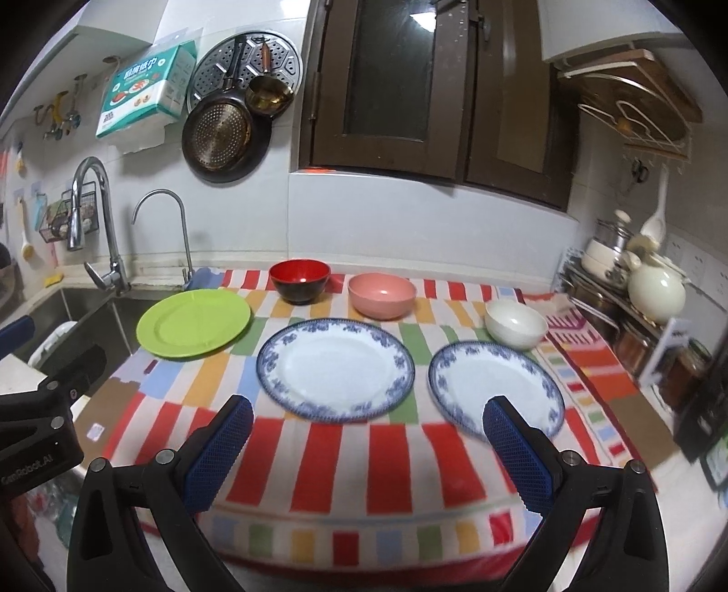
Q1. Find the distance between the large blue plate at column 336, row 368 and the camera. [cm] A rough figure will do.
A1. The camera sees the large blue plate at column 336, row 368 at a depth of 36 centimeters.

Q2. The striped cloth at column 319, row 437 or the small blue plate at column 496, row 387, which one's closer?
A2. Looking at the small blue plate at column 496, row 387 and the striped cloth at column 319, row 437, what sits nearer the lens is the striped cloth.

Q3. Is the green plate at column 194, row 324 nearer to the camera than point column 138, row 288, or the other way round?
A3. From the camera's viewpoint, the closer of point column 138, row 288 and the green plate at column 194, row 324 is the green plate at column 194, row 324.

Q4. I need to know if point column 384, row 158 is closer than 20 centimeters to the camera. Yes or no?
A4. no

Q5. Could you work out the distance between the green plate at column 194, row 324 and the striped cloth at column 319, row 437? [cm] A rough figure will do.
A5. A straight line from the green plate at column 194, row 324 to the striped cloth at column 319, row 437 would be 29 centimeters long.

